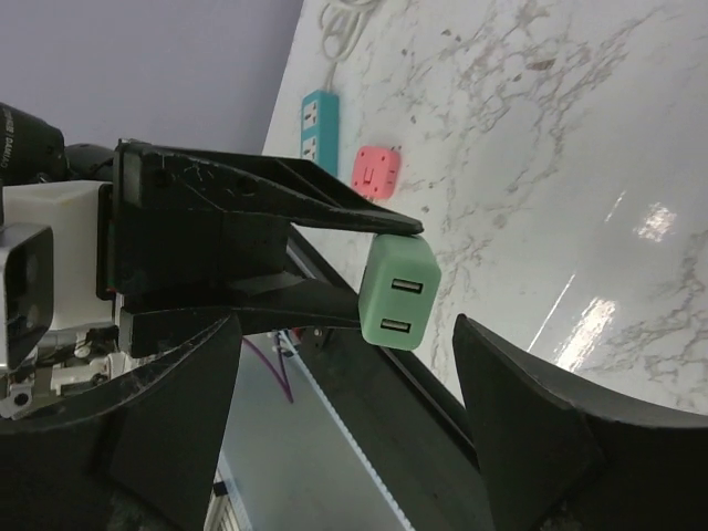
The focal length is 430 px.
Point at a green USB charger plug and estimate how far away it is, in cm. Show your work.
Pixel: (402, 276)
Opposite edges: (384, 345), (412, 237)
Size in pixels = √((412 − 384)² + (345 − 237)²) = 112 px
True size ≈ 4.7 cm
Depth = focal length × true size / size in pixels = 430 × 4.7 / 112 = 18.0 cm
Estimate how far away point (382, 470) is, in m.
0.492
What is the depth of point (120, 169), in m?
0.155
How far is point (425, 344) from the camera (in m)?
0.454
